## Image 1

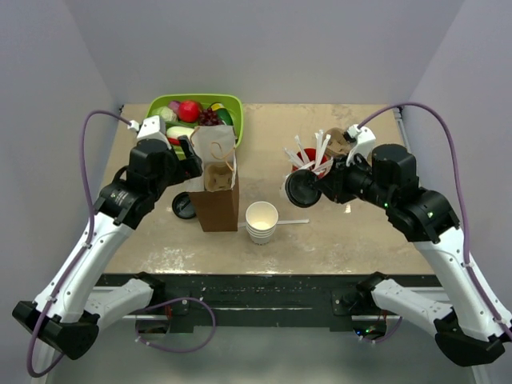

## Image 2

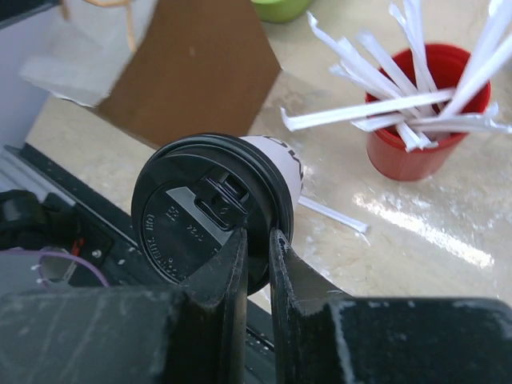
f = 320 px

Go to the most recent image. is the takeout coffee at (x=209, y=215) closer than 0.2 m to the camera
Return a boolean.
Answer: true
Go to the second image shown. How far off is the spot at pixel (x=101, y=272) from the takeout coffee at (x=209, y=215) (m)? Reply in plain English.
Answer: The takeout coffee at (x=209, y=215) and the spot at pixel (x=101, y=272) sit about 0.498 m from each other.
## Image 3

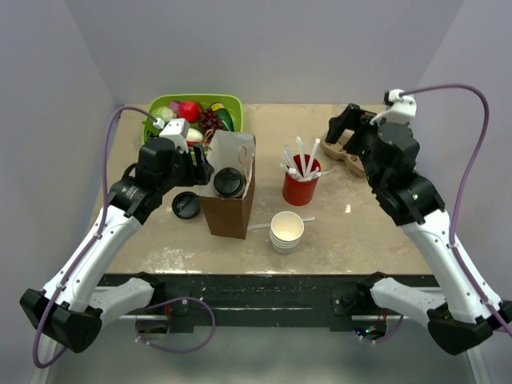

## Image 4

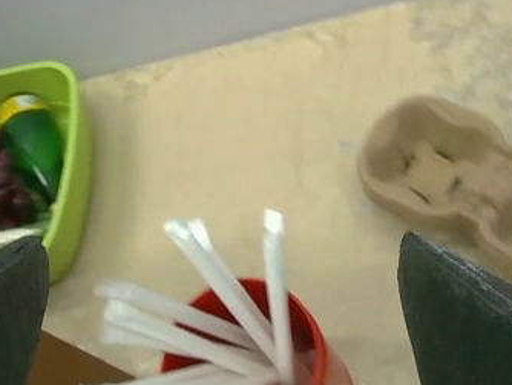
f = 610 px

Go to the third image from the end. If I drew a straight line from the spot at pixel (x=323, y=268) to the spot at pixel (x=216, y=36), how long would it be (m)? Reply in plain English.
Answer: The spot at pixel (x=323, y=268) and the spot at pixel (x=216, y=36) are 0.327 m apart.
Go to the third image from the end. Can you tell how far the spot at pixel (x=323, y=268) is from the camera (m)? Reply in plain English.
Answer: Seen from the camera, the spot at pixel (x=323, y=268) lies at a depth of 0.446 m.
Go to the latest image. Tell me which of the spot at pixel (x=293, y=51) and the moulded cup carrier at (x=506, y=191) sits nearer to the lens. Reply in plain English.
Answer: The spot at pixel (x=293, y=51) and the moulded cup carrier at (x=506, y=191) differ in depth, and the closer of them is the moulded cup carrier at (x=506, y=191).
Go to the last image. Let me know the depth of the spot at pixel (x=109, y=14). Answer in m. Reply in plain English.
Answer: As far as I can tell, the spot at pixel (x=109, y=14) is 0.685 m from the camera.
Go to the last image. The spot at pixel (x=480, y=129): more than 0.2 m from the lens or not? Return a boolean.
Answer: true
